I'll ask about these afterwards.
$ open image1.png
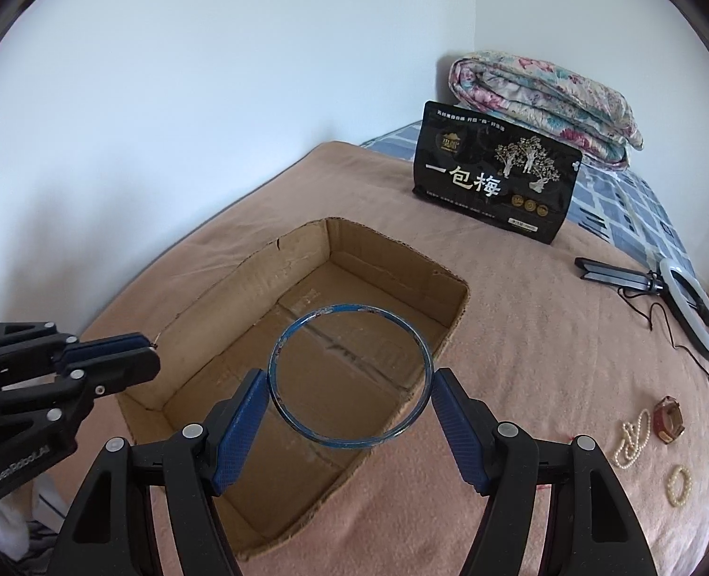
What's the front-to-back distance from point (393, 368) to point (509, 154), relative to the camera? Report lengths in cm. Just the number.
8.8
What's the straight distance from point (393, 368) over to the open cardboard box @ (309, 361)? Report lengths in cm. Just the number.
7.1
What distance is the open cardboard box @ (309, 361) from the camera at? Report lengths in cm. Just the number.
24.2
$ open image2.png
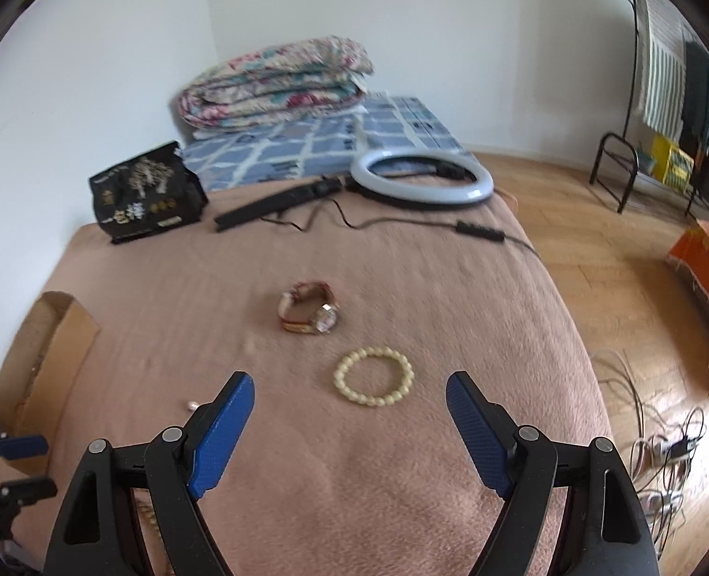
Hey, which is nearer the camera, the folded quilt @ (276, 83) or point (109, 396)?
point (109, 396)
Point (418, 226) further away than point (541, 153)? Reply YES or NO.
NO
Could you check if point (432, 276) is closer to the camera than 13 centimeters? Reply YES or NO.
NO
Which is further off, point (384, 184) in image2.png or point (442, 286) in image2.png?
point (384, 184) in image2.png
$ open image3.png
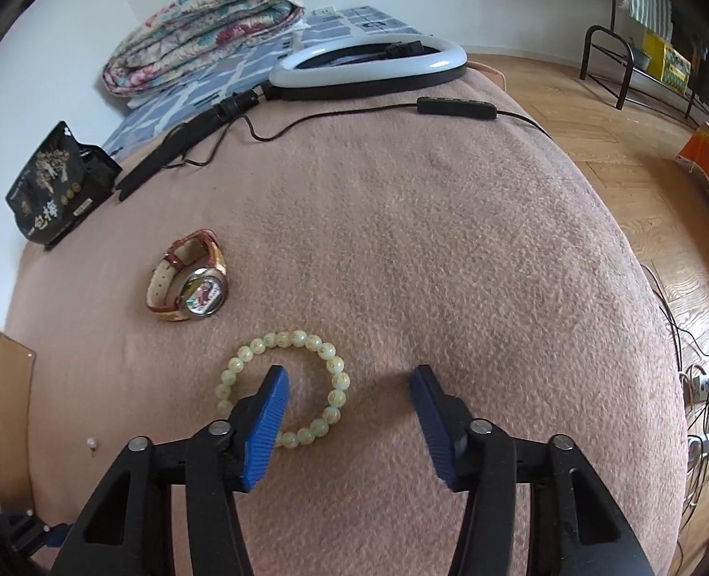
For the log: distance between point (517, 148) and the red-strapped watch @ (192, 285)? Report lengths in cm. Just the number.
23.4
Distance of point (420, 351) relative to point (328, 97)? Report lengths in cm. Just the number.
26.0
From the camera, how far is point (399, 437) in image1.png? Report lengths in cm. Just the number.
20.0
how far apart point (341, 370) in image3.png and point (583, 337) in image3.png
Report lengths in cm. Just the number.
11.7
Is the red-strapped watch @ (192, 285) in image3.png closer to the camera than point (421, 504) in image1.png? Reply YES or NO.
YES
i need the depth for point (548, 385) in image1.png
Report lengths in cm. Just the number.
21.9
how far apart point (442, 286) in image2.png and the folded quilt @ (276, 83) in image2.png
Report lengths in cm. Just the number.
98.2
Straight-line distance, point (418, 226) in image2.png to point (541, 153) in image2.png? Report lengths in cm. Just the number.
162.1
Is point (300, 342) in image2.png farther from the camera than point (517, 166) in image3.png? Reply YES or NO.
YES
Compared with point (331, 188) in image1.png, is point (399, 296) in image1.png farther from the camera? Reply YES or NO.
NO
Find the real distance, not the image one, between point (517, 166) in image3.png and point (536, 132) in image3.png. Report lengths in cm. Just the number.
7.1
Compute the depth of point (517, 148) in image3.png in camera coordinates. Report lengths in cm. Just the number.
17.2
